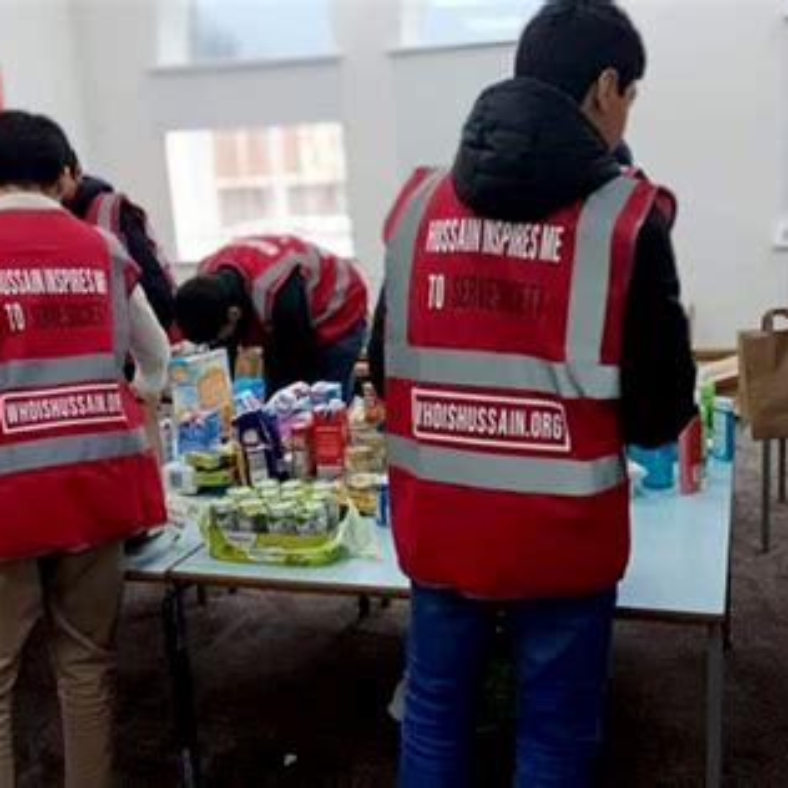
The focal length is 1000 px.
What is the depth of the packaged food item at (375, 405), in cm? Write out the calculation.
Opposite edges: (368, 382), (375, 423)
Physical size ≈ 9.5 cm
Size in pixels = √((375 - 368)² + (423 - 382)²) = 42 px
Depth = focal length · physical size / size in pixels = 1000 · 9.5 / 42 = 226.2 cm
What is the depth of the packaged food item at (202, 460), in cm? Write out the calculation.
Opposite edges: (185, 461), (223, 456)
Physical size ≈ 8.2 cm
Size in pixels = √((223 - 185)² + (461 - 456)²) = 38 px
Depth = focal length · physical size / size in pixels = 1000 · 8.2 / 38 = 215.8 cm
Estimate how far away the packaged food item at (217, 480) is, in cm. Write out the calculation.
Opposite edges: (195, 482), (235, 480)
Physical size ≈ 8.6 cm
Size in pixels = √((235 - 195)² + (482 - 480)²) = 40 px
Depth = focal length · physical size / size in pixels = 1000 · 8.6 / 40 = 215.0 cm
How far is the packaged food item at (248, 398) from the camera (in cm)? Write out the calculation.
Opposite edges: (245, 377), (245, 413)
Physical size ≈ 8.9 cm
Size in pixels = 413 - 377 = 36 px
Depth = focal length · physical size / size in pixels = 1000 · 8.9 / 36 = 247.2 cm
